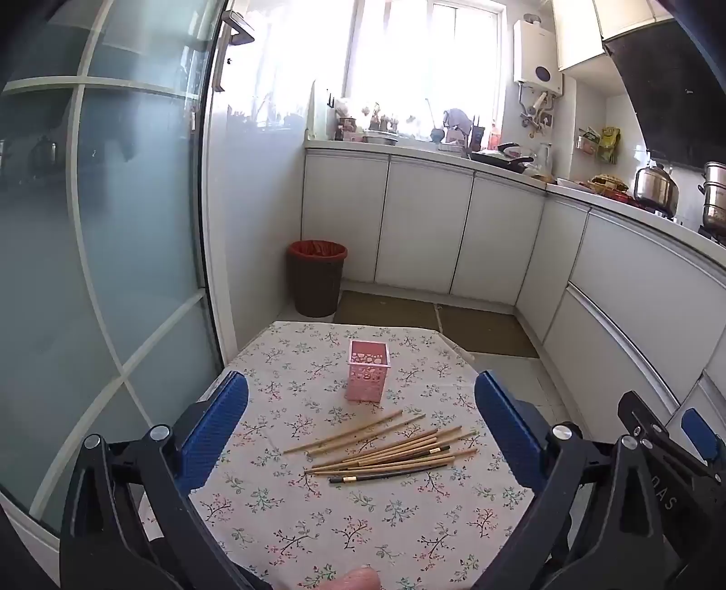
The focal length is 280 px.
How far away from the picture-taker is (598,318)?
697mm

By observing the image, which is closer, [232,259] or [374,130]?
[232,259]

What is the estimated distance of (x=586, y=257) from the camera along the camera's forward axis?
0.796 meters

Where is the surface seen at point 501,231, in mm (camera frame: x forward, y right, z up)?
(1224, 674, 319)

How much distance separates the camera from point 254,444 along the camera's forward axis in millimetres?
399

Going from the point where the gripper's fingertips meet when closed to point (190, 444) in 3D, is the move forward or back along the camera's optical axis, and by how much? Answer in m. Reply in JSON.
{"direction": "back", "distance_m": 0.065}

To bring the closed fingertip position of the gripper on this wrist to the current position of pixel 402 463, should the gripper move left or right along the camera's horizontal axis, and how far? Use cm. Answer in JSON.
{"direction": "right", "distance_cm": 6.5}

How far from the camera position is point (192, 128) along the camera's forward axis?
1.110 feet

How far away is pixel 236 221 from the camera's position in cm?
74.5

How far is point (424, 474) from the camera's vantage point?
383 millimetres

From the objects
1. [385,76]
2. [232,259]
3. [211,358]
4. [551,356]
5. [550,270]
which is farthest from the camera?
[385,76]

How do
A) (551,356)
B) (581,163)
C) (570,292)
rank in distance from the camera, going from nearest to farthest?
1. (570,292)
2. (551,356)
3. (581,163)

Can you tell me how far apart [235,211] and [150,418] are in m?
0.604

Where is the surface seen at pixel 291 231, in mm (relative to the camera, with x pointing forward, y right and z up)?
(1223, -325, 297)

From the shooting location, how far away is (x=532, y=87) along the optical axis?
1181mm

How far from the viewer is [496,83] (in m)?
1.349

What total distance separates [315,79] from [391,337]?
47.76 inches

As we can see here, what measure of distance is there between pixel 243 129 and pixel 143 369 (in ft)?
2.203

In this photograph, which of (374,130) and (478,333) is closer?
(478,333)

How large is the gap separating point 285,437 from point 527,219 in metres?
1.357

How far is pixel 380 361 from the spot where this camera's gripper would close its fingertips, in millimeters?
425

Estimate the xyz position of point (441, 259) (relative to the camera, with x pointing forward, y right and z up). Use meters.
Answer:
(1.336, 0.388, 0.186)

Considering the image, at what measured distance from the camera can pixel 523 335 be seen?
1269mm

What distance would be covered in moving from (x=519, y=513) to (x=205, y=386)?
649mm

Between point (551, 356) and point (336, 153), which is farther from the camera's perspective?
point (336, 153)

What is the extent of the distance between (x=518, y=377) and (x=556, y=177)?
50.17 inches

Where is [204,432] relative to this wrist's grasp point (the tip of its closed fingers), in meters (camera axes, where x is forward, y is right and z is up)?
(-0.056, -0.052, -0.010)
